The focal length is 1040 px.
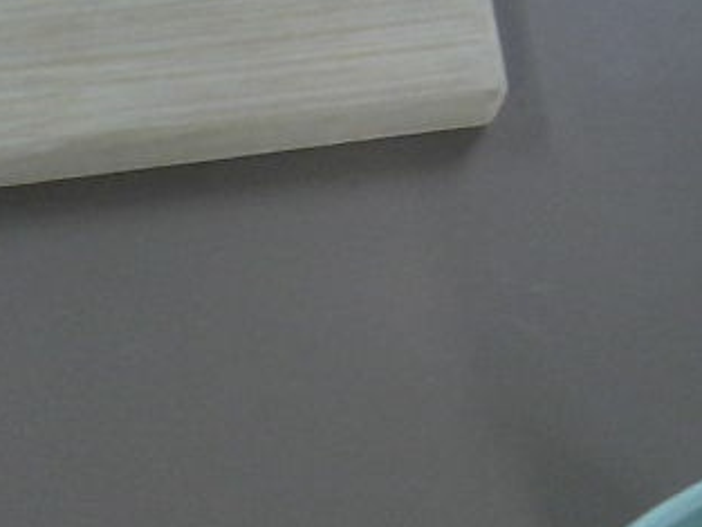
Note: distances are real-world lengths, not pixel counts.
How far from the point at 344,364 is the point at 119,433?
0.051 m

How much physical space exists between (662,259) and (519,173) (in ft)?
0.131

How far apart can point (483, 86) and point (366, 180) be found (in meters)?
0.034

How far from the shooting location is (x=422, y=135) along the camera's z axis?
0.250m

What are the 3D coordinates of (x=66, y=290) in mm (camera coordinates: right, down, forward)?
(-63, 6, 234)

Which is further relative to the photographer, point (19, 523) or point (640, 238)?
point (640, 238)

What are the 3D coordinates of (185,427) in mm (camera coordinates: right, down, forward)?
(-36, 36, 228)

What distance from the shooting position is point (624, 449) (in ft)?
0.773

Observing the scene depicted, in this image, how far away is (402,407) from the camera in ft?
0.766

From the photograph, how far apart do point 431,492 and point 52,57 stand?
126 millimetres

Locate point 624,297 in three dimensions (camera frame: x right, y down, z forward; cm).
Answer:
(6.5, 0.8, 24.5)

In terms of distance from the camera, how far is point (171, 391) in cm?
23.0

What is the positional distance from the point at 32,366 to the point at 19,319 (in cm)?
1.1

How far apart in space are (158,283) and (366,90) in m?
0.064

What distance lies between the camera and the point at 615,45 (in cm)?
26.2

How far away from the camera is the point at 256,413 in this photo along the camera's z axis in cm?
23.0

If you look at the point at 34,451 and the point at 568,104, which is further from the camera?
the point at 568,104

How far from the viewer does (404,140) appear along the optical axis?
250 millimetres

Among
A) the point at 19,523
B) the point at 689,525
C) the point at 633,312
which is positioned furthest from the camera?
the point at 633,312

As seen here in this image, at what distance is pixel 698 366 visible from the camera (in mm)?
242

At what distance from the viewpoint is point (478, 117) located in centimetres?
24.5

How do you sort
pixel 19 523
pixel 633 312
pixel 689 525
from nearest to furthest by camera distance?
1. pixel 689 525
2. pixel 19 523
3. pixel 633 312

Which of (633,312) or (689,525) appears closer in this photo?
(689,525)
